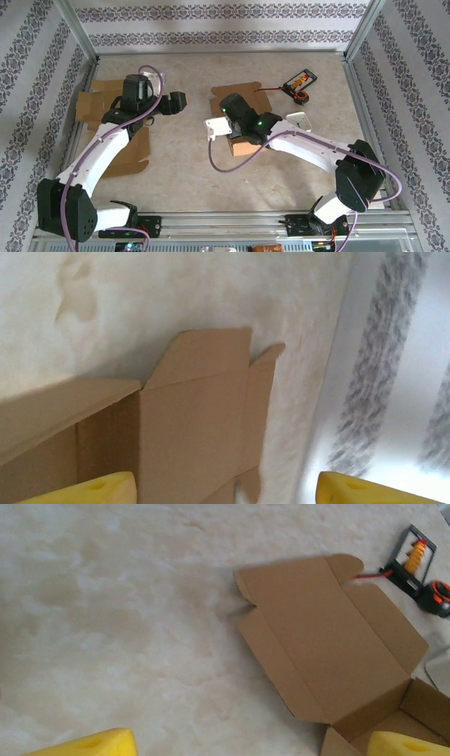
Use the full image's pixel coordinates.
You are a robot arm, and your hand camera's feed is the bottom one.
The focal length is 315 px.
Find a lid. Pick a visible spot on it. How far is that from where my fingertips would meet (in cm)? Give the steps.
Where the fingertips would meet: at (252, 746), depth: about 9.4 cm
Lid: at (326, 637), depth: about 37.4 cm
Forward = object depth - fingertip depth = 37.4 - 9.4 = 28.0 cm
Right of the fingertips: about 9.1 cm
Down from the fingertips: about -2.7 cm
Total distance = sqrt(forward^2 + right^2 + down^2) = sqrt(28.0^2 + 9.1^2 + (-2.7)^2) = 29.6 cm
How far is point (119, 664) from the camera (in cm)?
29.0
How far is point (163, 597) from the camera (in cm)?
33.6
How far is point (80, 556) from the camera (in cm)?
31.9
